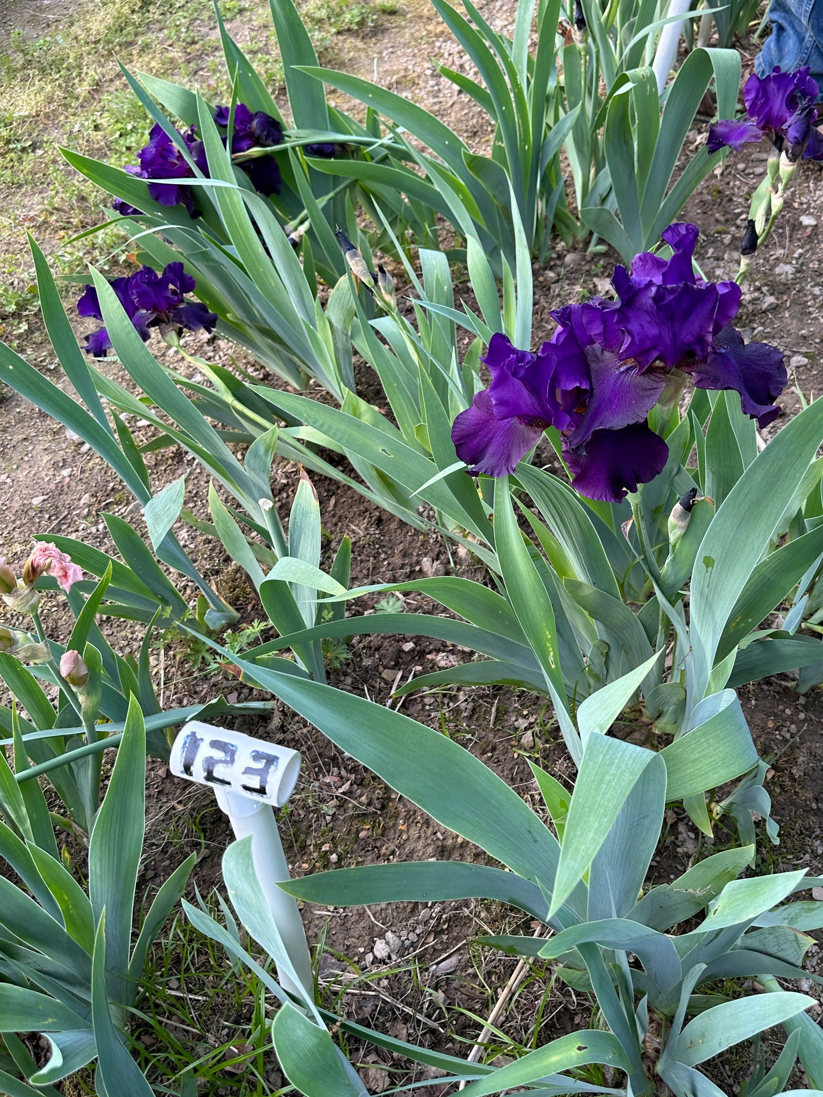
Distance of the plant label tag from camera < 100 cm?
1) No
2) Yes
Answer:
2
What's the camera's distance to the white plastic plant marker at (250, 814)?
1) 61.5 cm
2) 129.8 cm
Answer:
1
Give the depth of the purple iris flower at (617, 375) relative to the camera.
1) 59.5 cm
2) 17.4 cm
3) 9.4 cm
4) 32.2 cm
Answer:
1
